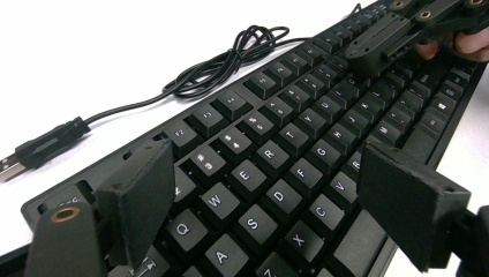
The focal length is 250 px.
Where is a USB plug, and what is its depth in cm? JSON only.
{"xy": [42, 148], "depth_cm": 12.8}
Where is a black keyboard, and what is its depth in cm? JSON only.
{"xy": [266, 219], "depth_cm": 11.2}
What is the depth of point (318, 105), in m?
0.161
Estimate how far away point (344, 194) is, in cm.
12.6
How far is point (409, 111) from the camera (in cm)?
17.3
